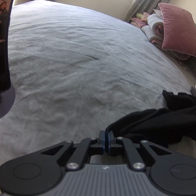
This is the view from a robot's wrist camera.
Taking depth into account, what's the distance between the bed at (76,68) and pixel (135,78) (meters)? 0.176 m.
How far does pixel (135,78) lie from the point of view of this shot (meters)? 0.322 m.
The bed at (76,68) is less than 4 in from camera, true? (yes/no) No.
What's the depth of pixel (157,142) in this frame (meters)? 0.179 m.
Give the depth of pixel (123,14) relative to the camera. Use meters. 1.851 m.
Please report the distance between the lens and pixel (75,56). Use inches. 11.1 in.
